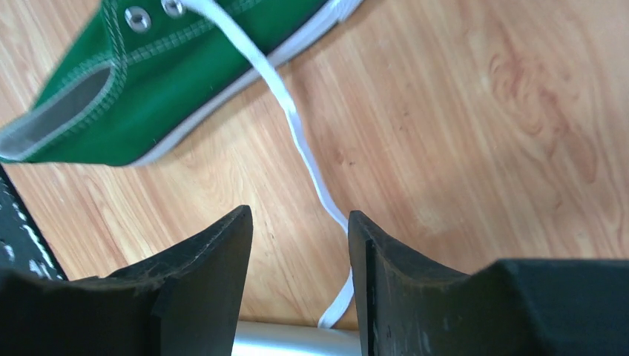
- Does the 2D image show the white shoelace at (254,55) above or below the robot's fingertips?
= above
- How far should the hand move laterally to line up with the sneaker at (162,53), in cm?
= left 6.7
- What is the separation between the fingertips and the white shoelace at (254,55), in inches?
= 3.2
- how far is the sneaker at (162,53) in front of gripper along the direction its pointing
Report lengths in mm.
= 64
